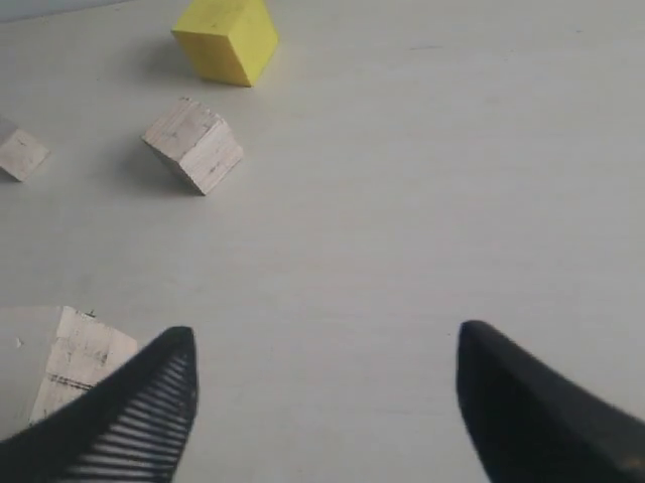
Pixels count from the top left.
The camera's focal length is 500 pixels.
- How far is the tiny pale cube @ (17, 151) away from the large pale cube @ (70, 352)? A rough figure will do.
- It comes to 0.25 metres.
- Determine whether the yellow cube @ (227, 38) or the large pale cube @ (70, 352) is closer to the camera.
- The closer one is the large pale cube.
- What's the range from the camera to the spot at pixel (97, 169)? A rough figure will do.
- That's 0.46 metres.
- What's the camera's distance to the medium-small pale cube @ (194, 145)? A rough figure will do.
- Maybe 0.37 metres.
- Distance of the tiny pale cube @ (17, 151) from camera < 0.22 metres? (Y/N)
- N
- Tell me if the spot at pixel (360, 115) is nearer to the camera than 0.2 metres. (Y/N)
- N
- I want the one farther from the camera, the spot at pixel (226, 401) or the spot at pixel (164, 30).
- The spot at pixel (164, 30), by depth.
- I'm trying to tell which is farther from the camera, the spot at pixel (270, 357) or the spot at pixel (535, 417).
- Farther: the spot at pixel (270, 357)
